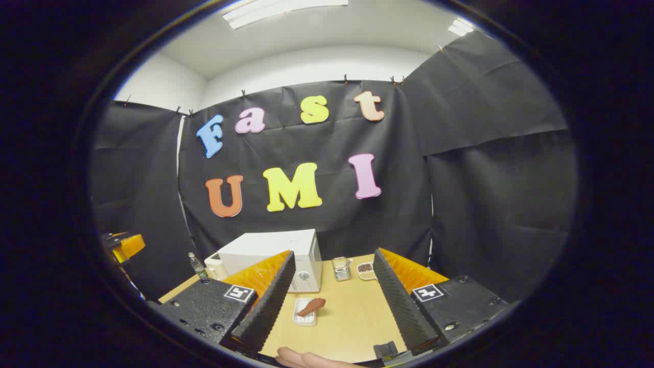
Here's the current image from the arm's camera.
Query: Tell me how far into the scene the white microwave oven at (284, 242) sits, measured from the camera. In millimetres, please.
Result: 673 millimetres
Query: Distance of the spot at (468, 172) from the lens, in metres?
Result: 0.614 metres
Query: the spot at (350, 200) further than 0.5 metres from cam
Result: yes
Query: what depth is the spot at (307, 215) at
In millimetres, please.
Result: 1018 millimetres
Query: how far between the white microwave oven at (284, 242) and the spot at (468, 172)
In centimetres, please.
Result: 98.9 centimetres
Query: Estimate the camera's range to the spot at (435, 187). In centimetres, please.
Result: 90.9 centimetres
